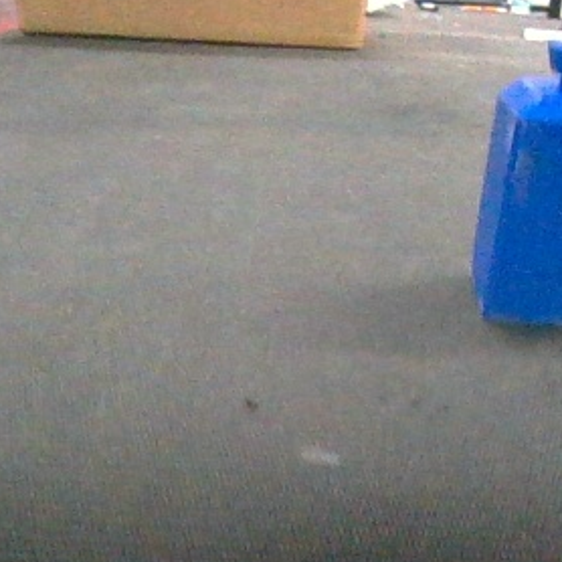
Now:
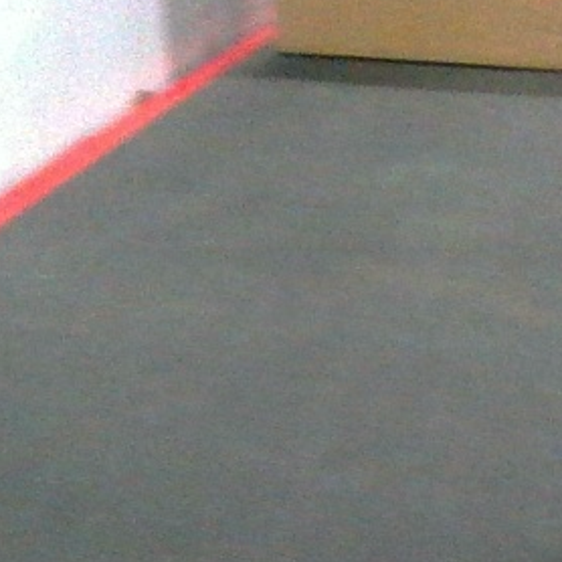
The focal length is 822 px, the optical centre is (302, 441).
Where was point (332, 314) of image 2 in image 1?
[90, 156]
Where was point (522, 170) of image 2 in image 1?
[285, 86]
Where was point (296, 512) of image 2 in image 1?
[53, 273]
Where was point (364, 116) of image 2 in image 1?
[117, 59]
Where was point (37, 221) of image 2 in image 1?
out of view
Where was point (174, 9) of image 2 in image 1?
out of view
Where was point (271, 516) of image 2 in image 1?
[21, 277]
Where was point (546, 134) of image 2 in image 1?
[304, 71]
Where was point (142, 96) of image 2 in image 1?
out of view
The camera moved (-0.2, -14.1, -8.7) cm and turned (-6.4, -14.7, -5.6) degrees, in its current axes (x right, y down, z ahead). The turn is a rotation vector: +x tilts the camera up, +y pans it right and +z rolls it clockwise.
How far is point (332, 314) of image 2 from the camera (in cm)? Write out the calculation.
Match in image 1: (90, 156)
Lens distortion: small
Corrected for the turn = (90, 156) rotated by (6.4, 14.7, 5.6) degrees = (334, 49)
Shift in y = 49 - 314 = -265 px
Pixels from centre = 49 - 441 = -392 px
Depth = (focal length · move down - pixels from centre · move ahead) / shift = (822 · (-14.1) - (-392) · (-8.7)) / (-265) = (-11590.2 - 3410.4) / (-265) = -15000.6 / (-265) = 56.6 cm
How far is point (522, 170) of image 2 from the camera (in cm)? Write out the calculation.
Match in image 1: (285, 86)
Lens distortion: small
Corrected for the turn = (285, 86) rotated by (6.4, 14.7, 5.6) degrees = (548, -33)
Shift in y = -33 - 170 = -203 px
Pixels from centre = -33 - 441 = -474 px
Depth = (focal length · move down - pixels from centre · move ahead) / shift = (822 · (-14.1) - (-474) · (-8.7)) / (-203) = (-11590.2 - 4123.8) / (-203) = -15714 / (-203) = 77.4 cm
